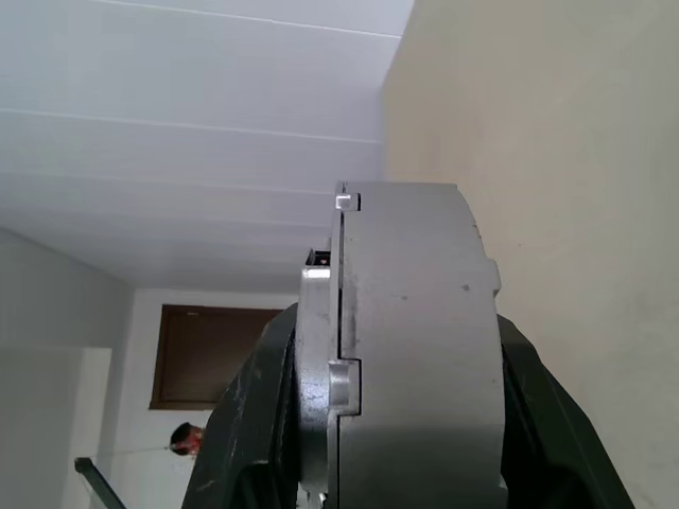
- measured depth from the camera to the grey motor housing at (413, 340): 6.4 cm
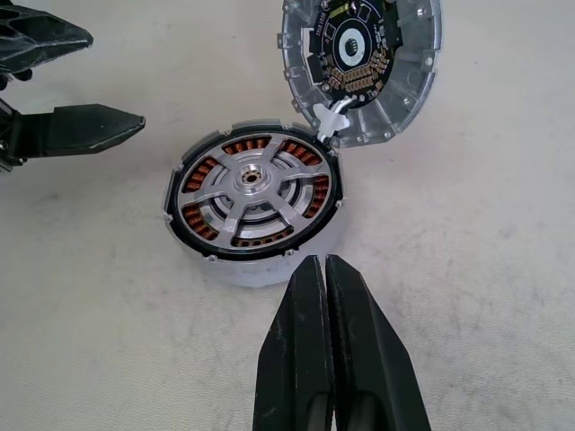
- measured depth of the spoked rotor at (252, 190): 17.2 cm
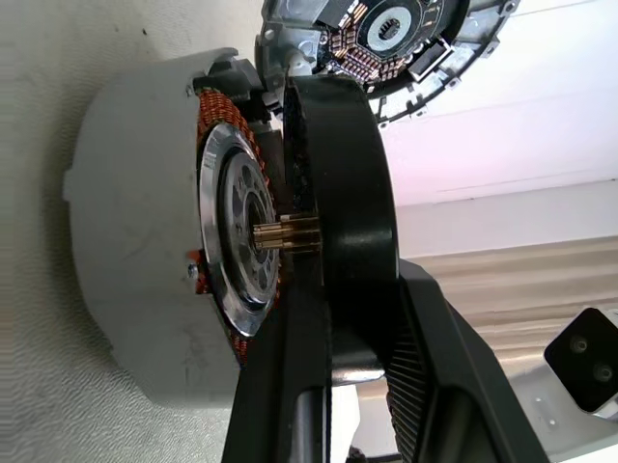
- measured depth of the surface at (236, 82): 11.6 cm
